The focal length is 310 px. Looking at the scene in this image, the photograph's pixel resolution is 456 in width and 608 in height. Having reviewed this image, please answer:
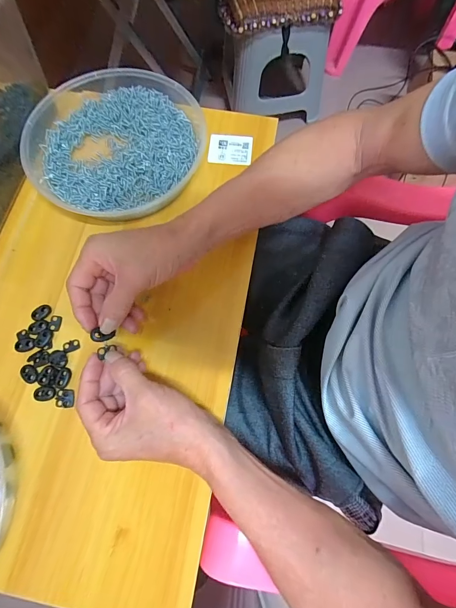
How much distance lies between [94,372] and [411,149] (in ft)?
1.171

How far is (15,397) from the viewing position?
333mm

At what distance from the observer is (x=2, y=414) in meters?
0.331

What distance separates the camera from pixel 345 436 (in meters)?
0.323

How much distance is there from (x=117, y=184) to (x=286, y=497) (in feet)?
1.291

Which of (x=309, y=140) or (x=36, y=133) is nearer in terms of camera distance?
(x=309, y=140)

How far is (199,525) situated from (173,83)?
1.717 ft

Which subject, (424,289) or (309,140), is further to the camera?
(309,140)

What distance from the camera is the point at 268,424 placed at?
0.386 metres

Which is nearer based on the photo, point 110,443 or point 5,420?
point 110,443

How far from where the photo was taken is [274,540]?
249 mm

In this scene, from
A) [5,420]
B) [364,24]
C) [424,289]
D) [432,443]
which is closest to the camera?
[432,443]

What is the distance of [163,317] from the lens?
36.0 centimetres

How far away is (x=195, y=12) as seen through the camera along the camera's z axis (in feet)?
3.135

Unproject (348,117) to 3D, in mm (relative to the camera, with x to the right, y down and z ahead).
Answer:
(131, -203, 340)

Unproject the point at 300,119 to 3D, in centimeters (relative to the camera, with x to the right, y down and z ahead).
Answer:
(24.7, -63.2, 106.5)

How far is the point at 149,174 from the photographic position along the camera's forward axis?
0.402 m

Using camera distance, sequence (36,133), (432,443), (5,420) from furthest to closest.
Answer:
(36,133) > (5,420) > (432,443)

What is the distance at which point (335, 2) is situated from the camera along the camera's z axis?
2.601 feet

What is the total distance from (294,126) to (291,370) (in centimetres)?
103.4

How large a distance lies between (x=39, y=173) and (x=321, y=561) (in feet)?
1.643

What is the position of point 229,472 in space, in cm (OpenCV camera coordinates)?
(0.2, 13.7, 25.7)

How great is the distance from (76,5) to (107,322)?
0.874m
